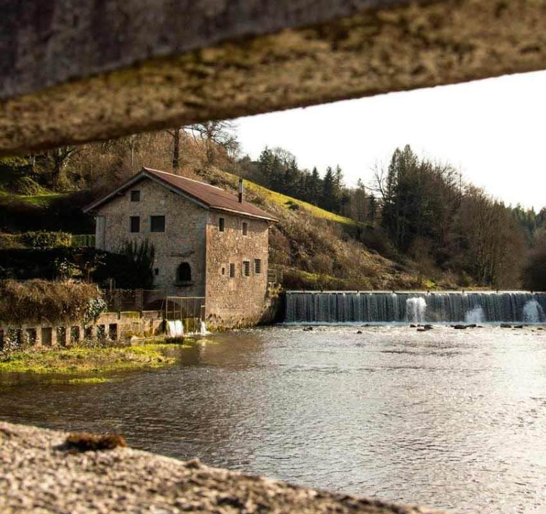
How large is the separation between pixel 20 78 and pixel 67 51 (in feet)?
1.16

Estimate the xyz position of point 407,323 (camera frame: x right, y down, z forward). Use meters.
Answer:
(6.86, 3.39, 32.44)

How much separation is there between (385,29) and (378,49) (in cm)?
17

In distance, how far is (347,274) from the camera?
49969 mm

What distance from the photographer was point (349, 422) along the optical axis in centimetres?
1098

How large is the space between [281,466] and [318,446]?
1.19 metres

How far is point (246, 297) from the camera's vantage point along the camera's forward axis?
3138cm

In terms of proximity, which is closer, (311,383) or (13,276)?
(311,383)

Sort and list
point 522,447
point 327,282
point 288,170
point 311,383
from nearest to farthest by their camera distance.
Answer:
1. point 522,447
2. point 311,383
3. point 327,282
4. point 288,170

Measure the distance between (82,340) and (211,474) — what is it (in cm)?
1583

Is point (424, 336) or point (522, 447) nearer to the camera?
point (522, 447)

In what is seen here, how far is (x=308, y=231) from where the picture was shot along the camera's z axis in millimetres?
54188

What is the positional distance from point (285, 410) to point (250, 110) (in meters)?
9.26

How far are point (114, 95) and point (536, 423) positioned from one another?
1025 centimetres

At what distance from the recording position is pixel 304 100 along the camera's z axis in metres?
3.16

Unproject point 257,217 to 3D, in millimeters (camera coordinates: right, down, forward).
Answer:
(-818, -2053, 33062)

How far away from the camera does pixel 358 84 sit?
9.73 ft

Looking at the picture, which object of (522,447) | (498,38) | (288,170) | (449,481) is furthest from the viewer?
(288,170)

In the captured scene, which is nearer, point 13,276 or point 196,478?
point 196,478

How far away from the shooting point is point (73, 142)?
380cm

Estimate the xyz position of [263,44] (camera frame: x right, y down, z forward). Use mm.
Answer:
(-37, -852, 2555)

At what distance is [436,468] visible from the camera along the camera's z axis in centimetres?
845

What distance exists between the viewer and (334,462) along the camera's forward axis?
8602 mm
